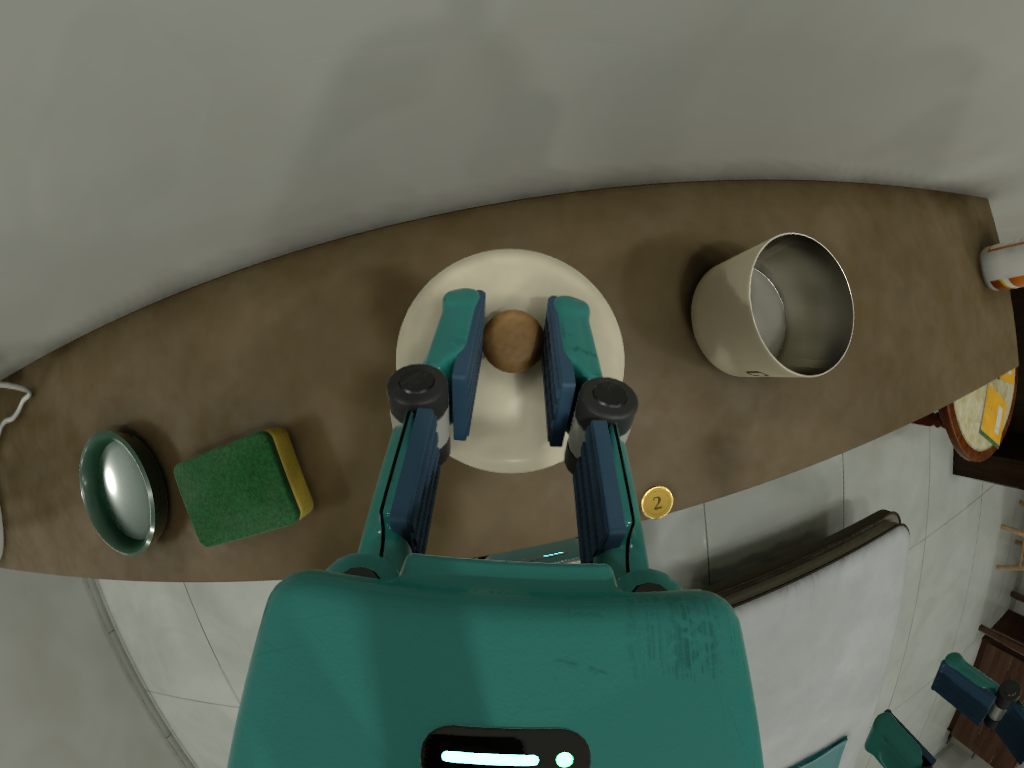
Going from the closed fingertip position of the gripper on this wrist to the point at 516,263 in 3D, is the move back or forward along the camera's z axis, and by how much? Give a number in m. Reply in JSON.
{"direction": "forward", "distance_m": 0.031}

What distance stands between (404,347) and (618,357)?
0.082 m

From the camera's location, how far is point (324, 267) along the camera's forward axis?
28.1cm

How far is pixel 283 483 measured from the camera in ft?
0.824

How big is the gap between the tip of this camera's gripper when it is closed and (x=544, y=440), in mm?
40

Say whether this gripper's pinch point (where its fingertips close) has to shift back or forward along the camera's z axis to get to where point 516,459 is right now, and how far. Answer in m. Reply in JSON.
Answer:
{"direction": "forward", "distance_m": 0.022}

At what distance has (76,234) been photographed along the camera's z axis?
0.456ft

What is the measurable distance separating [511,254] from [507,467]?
8.3 cm

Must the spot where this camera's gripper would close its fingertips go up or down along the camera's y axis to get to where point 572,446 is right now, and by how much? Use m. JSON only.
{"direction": "down", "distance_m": 0.027}

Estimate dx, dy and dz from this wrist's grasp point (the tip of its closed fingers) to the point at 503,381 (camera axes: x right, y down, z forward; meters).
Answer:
(-0.003, 0.010, 0.021)

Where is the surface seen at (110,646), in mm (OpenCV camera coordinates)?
(-1742, 1139, 1080)

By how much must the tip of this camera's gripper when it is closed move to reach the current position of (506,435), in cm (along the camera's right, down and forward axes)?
(-0.2, 2.9, 2.1)

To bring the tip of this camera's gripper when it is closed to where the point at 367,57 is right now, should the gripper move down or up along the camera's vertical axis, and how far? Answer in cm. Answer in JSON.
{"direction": "up", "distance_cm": 10.2}

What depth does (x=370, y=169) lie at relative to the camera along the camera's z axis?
200 mm

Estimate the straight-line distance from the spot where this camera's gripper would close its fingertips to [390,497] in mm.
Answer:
70

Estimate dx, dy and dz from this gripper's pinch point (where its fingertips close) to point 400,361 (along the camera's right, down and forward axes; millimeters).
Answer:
(-43, 2, 27)

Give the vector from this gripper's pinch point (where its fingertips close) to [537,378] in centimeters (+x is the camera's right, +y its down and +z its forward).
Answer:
(0.9, 0.9, 2.1)

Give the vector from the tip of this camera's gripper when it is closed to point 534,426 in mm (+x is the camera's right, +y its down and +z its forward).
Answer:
(8, 26, 21)

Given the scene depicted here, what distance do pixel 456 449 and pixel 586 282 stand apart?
0.082 m

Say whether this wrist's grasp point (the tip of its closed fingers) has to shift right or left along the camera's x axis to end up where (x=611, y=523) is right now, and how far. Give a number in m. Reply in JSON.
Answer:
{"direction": "right", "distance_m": 0.018}
